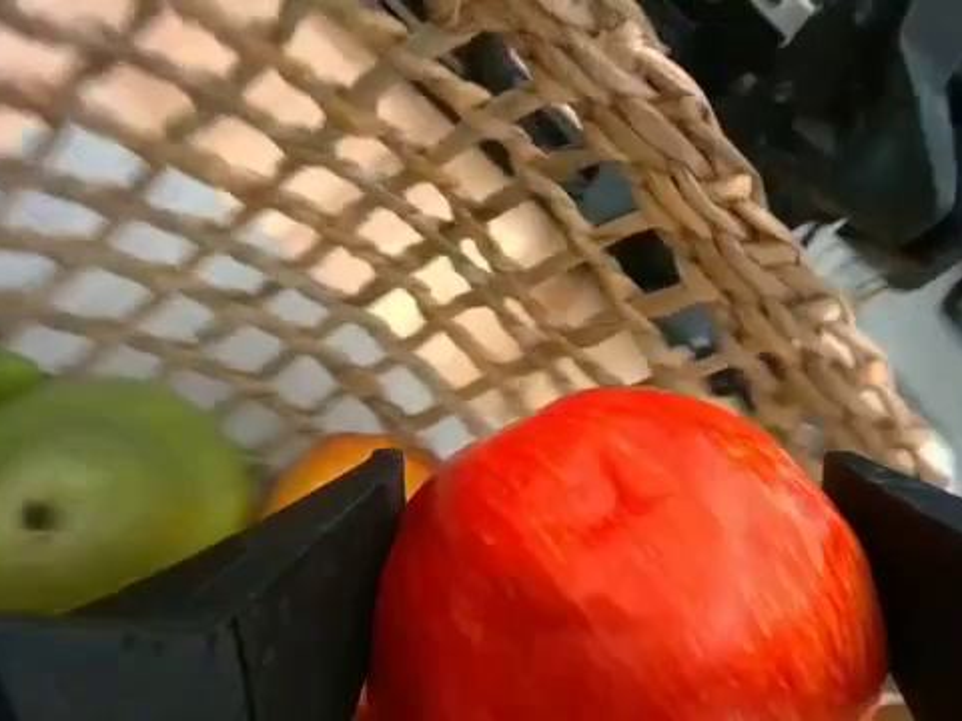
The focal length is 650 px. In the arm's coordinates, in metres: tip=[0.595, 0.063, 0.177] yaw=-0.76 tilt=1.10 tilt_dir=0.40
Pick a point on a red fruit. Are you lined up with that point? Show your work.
Red fruit: pixel (628, 561)
Going straight down, the gripper lands at: (625, 477)
Error right in the image ≈ -0.018 m
Error up in the image ≈ -0.022 m
Image right, in the arm's axes = (cos(yaw), sin(yaw)) = (cos(-0.76), sin(-0.76)) = (0.725, -0.689)
Image up, in the arm's axes = (-sin(yaw), cos(yaw)) = (0.689, 0.725)
Move = error right * image right + error up * image up = -0.018 * (0.725, -0.689) + (-0.022) * (0.689, 0.725) = (-0.028, -0.004) m
New position = tip + move = (0.595, 0.063) + (-0.028, -0.004) = (0.567, 0.059) m
Distance to move = sqrt((-0.028)^2 + (-0.004)^2) = 0.028 m
Lined up (within 0.02 m)? 0.028 >= 0.02, so no
